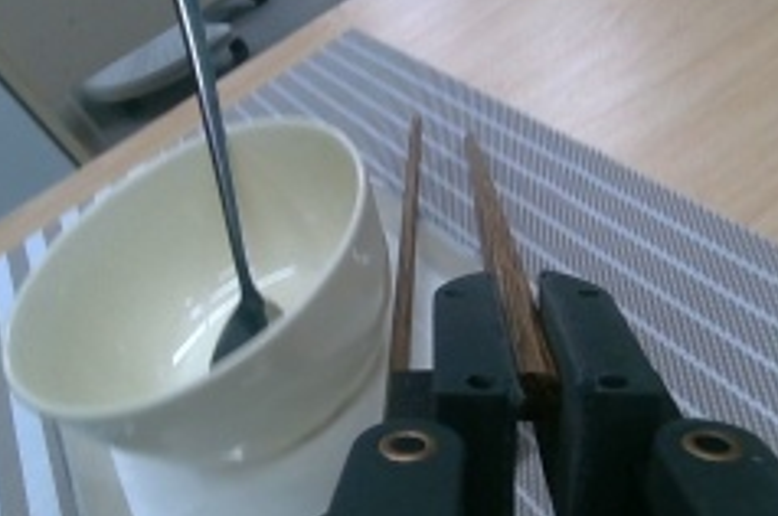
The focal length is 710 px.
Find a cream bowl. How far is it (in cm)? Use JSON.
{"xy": [132, 292], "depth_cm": 24.8}
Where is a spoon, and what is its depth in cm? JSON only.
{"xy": [194, 37], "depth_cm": 25.4}
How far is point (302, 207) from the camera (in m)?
0.262
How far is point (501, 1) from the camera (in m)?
0.399
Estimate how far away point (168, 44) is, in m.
1.824
